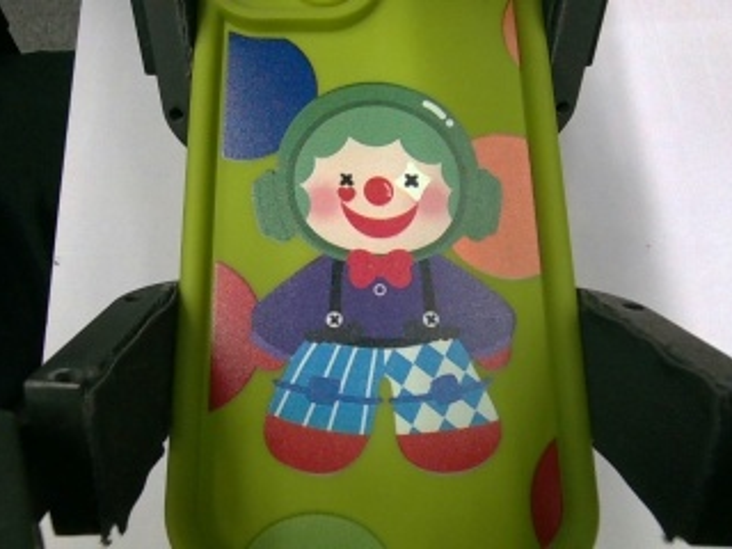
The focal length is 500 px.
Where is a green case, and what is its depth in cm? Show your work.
Position in the image: (380, 406)
Endpoints: (181, 274), (570, 274)
Span in pixels = 570 - 181 = 389 px
Actual span ≈ 6.3 cm
Depth = focal length · actual span / span in pixels = 500 · 6.3 / 389 = 8.1 cm
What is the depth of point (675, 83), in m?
0.231
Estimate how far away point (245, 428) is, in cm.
7.6
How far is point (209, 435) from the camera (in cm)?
7.7
